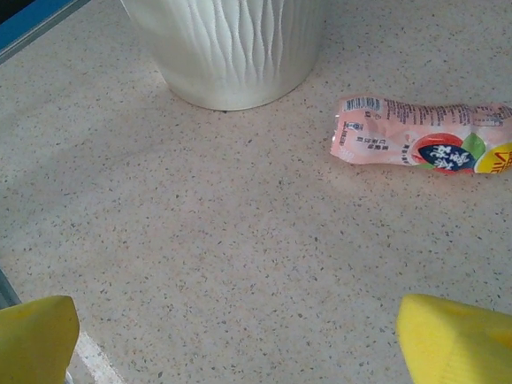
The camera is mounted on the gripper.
Taken left-right from the claw, the crushed pink-labelled bottle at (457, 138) is located 201 mm to the right.
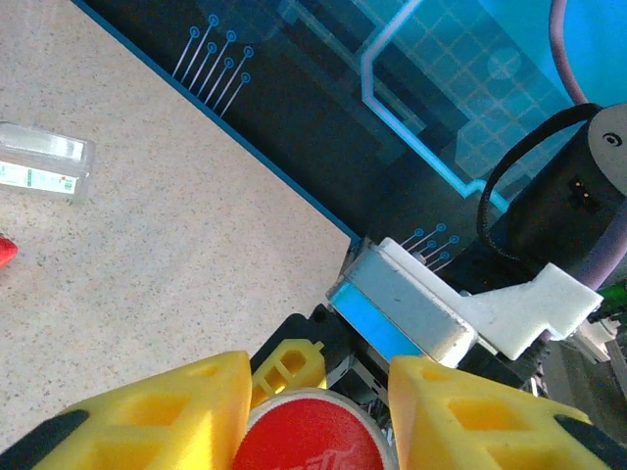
Taken left-right from the claw, the red cap at (306, 433) is located 3 mm to the left.
